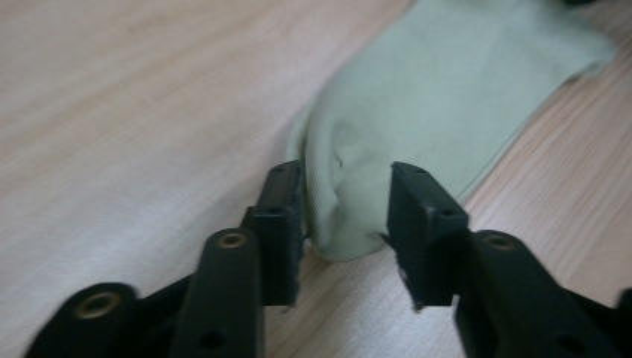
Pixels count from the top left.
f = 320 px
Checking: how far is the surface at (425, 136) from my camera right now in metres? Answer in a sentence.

In this image, the depth of the surface at (425, 136) is roughly 0.137 m.

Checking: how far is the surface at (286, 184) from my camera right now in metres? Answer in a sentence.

In this image, the depth of the surface at (286, 184) is roughly 0.088 m.

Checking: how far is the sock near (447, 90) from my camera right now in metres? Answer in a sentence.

In this image, the depth of the sock near (447, 90) is roughly 0.147 m.

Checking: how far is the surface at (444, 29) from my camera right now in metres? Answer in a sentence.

In this image, the depth of the surface at (444, 29) is roughly 0.161 m.

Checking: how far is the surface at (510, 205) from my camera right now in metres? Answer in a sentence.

In this image, the depth of the surface at (510, 205) is roughly 0.142 m.

